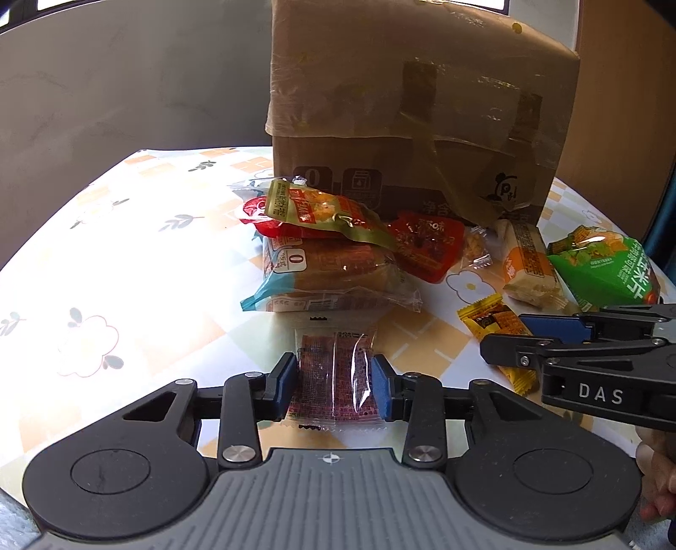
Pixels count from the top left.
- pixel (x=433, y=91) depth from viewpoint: 21.3 cm
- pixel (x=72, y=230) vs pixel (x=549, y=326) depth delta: 10.5 cm
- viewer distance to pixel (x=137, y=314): 19.0 cm
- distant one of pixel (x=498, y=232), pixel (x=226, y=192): pixel (x=226, y=192)
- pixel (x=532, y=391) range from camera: 15.5 cm
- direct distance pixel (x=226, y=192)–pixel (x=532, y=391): 34.7 cm
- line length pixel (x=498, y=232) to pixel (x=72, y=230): 46.8 cm
